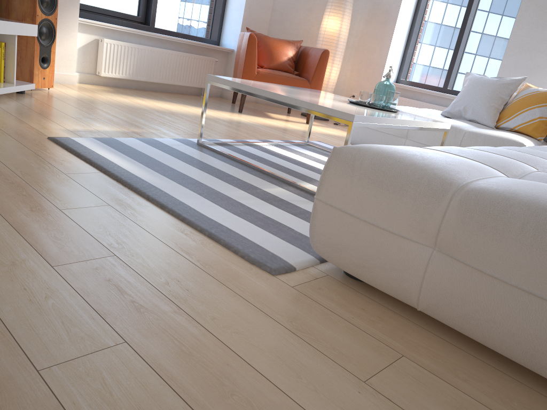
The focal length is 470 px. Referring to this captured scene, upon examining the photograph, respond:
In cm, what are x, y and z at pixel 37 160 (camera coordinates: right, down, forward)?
(-103, -19, 206)

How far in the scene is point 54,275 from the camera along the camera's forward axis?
1.20 meters

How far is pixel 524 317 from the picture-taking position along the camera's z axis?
1105 millimetres

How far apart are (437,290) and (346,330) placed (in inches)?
10.4

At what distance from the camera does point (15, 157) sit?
6.70ft

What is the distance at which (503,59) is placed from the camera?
477cm

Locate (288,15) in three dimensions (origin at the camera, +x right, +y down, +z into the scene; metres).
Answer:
(0.18, -2.36, 5.89)

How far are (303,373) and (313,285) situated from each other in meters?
0.43

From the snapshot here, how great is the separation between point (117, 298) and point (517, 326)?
0.96 m

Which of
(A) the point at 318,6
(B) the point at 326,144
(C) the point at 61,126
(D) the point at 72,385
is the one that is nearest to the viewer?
(D) the point at 72,385

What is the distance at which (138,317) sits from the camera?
3.59 feet

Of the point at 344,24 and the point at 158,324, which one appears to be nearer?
the point at 158,324

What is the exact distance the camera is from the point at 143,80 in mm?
4999

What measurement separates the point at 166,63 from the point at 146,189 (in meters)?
3.56

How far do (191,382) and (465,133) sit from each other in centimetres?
293

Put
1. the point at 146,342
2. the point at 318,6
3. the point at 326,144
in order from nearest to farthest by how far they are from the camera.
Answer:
the point at 146,342 < the point at 326,144 < the point at 318,6

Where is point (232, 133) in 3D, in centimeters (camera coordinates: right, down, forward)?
(-32, -55, 365)

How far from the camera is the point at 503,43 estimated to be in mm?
5180

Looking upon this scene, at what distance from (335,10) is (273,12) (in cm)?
87

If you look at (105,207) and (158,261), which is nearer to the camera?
(158,261)

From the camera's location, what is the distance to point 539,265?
1073 millimetres

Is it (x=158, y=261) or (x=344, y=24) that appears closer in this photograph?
(x=158, y=261)

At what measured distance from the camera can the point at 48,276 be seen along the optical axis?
119 cm
